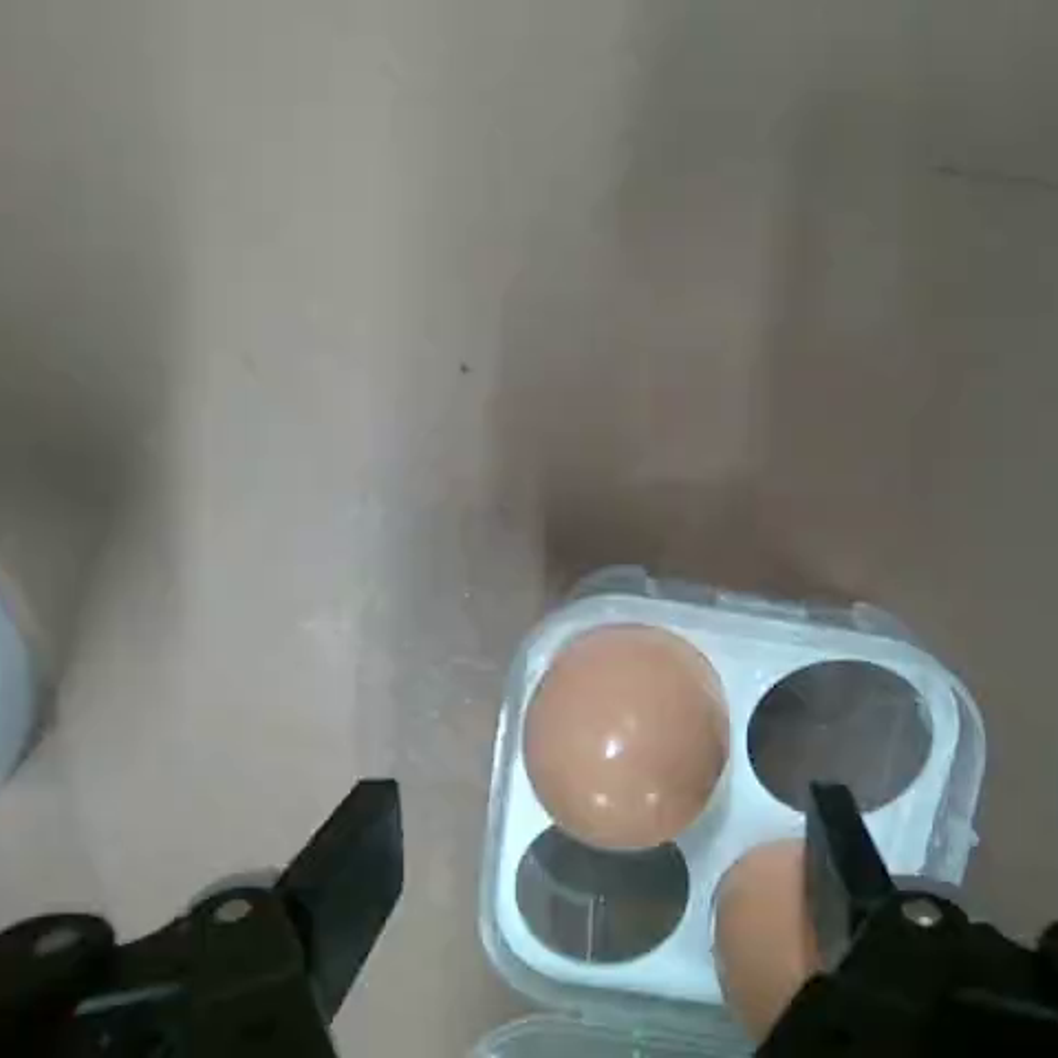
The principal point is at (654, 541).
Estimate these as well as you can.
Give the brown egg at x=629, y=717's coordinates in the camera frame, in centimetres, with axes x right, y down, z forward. (-0.5, 3.4, 16.6)
